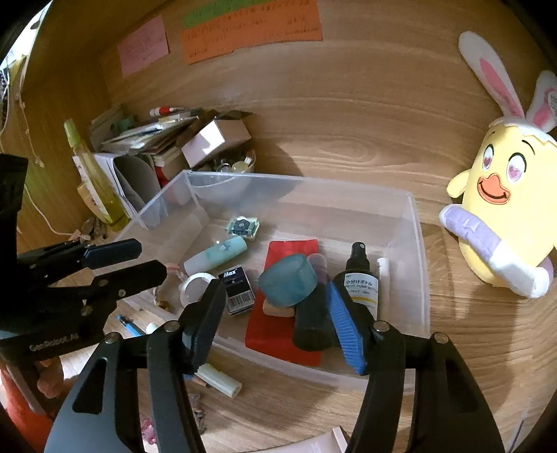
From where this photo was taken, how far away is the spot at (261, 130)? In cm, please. 29.0 cm.
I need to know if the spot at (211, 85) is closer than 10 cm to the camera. No.
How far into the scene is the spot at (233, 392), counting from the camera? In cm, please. 12.6 cm.
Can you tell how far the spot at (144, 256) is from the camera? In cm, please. 20.1 cm.
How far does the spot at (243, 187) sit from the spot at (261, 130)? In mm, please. 119 mm.
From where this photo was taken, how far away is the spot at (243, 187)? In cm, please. 22.9 cm.
